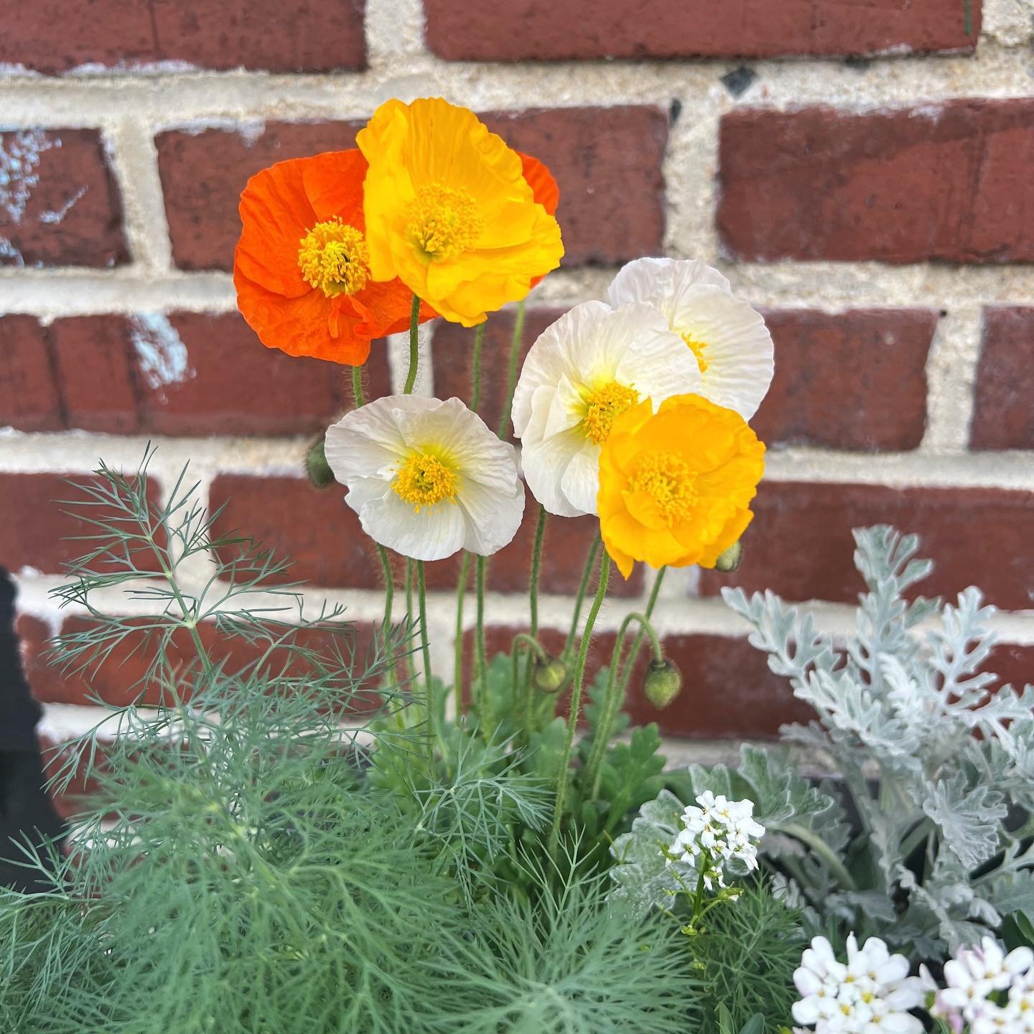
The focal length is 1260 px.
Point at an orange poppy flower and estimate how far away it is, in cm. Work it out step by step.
Pixel: (314, 262)
Opposite edges: (286, 162), (341, 361)
Span in the image = sqrt((341 - 286)**2 + (361 - 162)**2) = 206 px
Real span ~ 6.6 cm
Distance from the camera = focal length * real span / span in the image = 1260 * 6.6 / 206 = 40.4 cm
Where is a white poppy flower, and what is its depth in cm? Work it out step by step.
Pixel: (592, 395)
Opposite edges: (530, 486), (648, 306)
Span in the image = sqrt((648 - 530)**2 + (486 - 306)**2) = 215 px
Real span ~ 6.8 cm
Distance from the camera = focal length * real span / span in the image = 1260 * 6.8 / 215 = 39.9 cm
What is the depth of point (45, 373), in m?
0.596
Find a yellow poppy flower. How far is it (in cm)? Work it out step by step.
Pixel: (451, 211)
Opposite edges: (383, 105), (511, 300)
Span in the image = sqrt((511 - 383)**2 + (300 - 105)**2) = 233 px
Real span ~ 7.2 cm
Distance from the camera = focal length * real span / span in the image = 1260 * 7.2 / 233 = 38.9 cm
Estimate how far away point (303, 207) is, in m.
0.406
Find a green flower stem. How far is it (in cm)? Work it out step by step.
Pixel: (576, 706)
Opposite edges: (549, 853), (605, 553)
Span in the image = sqrt((605 - 549)**2 + (853 - 553)**2) = 305 px
Real span ~ 10.4 cm
Distance from the camera = focal length * real span / span in the image = 1260 * 10.4 / 305 = 43.0 cm
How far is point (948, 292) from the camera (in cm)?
54.6
